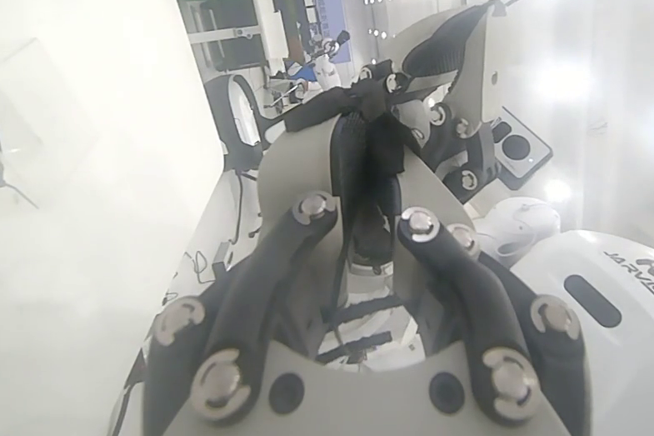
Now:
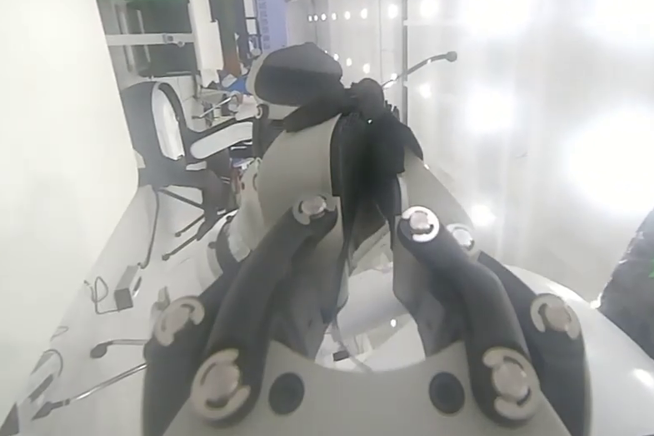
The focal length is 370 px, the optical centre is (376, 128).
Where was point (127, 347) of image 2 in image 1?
hidden
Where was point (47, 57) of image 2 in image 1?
[140, 48]
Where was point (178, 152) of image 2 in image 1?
[255, 139]
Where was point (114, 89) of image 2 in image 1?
[198, 81]
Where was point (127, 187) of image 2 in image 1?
[215, 171]
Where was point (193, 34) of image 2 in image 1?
[259, 26]
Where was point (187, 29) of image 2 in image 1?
[253, 22]
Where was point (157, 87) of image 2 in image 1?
[232, 80]
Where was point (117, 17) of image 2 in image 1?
[193, 17]
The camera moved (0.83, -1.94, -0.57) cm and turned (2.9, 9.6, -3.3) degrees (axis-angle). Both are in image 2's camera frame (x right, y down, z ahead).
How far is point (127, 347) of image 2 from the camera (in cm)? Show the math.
In image 1: hidden, so can't triangulate
Estimated depth ~ 219.6 cm
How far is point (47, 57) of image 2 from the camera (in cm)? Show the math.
In image 1: (140, 48)
Lens distortion: small
With the camera's turn undone = (140, 48) rotated by (-2.9, -9.6, 3.3) degrees = (50, 41)
Shift in y = 41 - 57 = -16 px
Pixels from centre = 41 - 128 = -87 px
Depth = (focal length * move down - pixels from centre * move ahead) / shift = (370 * (-1.94) - (-87) * (-0.57)) / (-16) = (-717.8 - 49.59) / (-16) = -767.39 / (-16) = 48.0 cm
